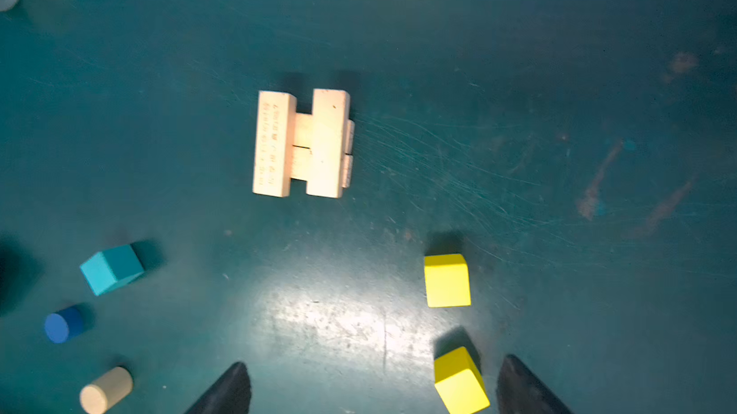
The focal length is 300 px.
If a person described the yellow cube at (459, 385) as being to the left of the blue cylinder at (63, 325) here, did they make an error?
Yes.
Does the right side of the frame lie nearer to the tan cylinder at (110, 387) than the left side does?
No.
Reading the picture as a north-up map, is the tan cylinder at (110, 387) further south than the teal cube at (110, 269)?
Yes.
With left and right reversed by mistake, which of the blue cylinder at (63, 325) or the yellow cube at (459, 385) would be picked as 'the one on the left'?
The yellow cube.
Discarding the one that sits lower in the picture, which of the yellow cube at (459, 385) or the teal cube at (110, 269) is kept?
The teal cube.
